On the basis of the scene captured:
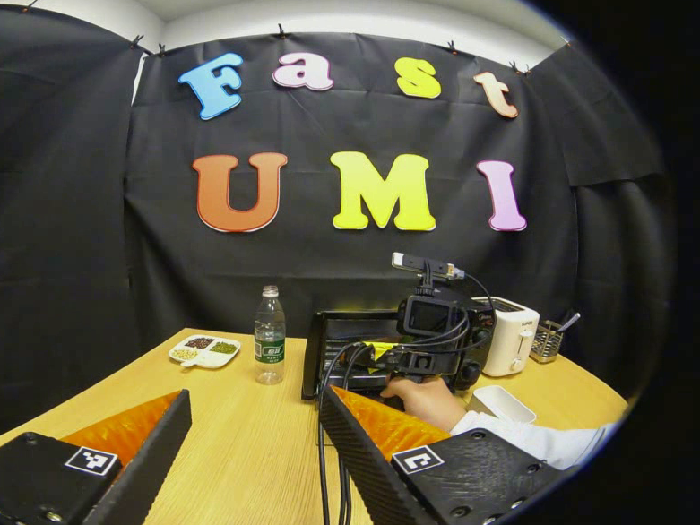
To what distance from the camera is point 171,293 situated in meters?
0.822

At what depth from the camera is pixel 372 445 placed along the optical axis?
0.286ft

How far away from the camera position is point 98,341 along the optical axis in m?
0.589

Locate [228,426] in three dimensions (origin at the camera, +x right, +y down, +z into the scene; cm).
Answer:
(-17.0, 29.8, 35.5)

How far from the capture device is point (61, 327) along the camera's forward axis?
46.2 cm

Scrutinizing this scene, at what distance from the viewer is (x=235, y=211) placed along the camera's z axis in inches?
33.58

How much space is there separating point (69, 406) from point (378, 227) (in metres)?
0.970

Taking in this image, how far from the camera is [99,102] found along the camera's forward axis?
0.514 metres

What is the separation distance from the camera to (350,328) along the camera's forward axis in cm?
45.8

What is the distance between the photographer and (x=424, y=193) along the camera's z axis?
37.05 inches

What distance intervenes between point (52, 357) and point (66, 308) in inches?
7.06

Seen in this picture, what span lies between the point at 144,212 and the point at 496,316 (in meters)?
1.068

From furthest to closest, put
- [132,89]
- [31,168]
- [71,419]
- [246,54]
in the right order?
1. [246,54]
2. [132,89]
3. [31,168]
4. [71,419]

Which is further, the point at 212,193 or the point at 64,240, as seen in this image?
the point at 212,193

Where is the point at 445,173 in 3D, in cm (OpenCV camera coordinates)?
(35.5, -34.4, 93.3)

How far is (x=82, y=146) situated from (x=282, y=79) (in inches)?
30.18

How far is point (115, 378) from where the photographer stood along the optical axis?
0.391 metres

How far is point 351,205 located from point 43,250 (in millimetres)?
939

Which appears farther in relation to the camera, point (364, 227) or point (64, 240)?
point (364, 227)

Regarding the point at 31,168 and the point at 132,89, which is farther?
the point at 132,89

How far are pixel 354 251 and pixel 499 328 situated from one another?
0.523m

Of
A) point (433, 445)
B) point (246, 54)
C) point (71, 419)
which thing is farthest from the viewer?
point (246, 54)

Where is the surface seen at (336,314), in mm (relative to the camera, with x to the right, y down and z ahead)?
(-19, 94, 452)
